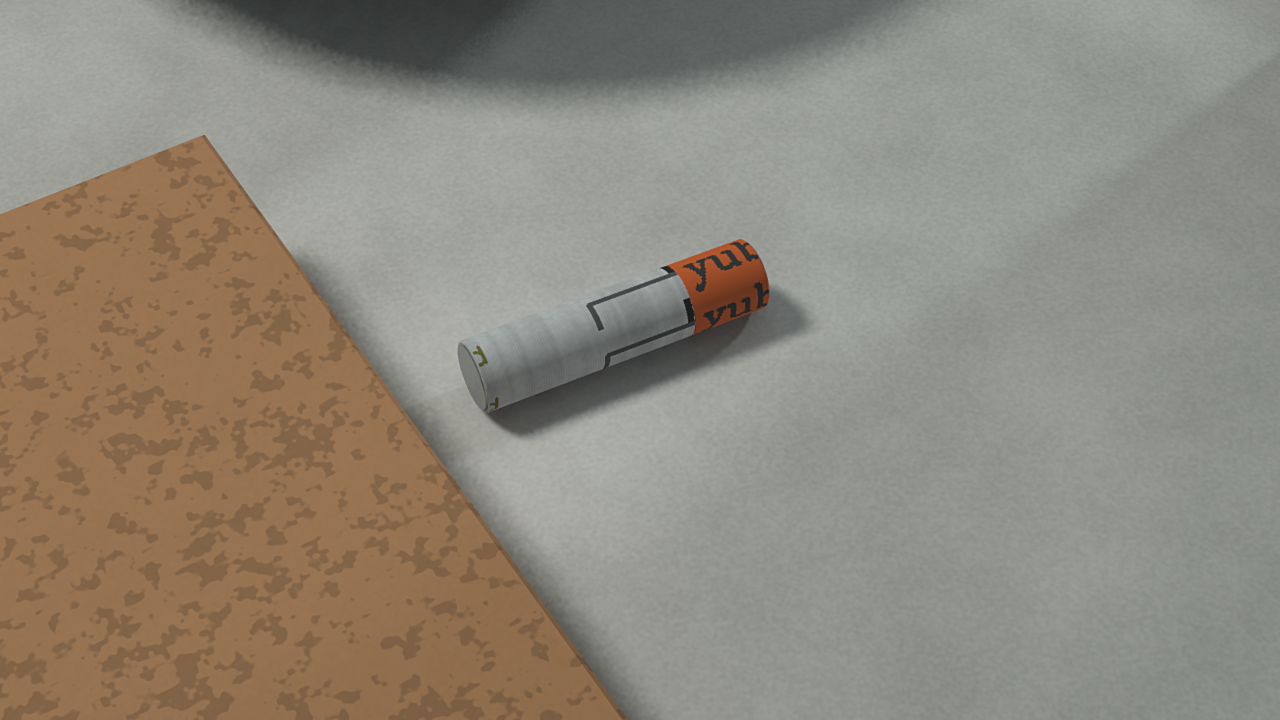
To pick up the battery, how wide is it across, in m? -> 0.010 meters
Longest side of the battery — how long, in m? -> 0.045 meters
what is distance of the battery to the camera
[m] -> 0.259 meters
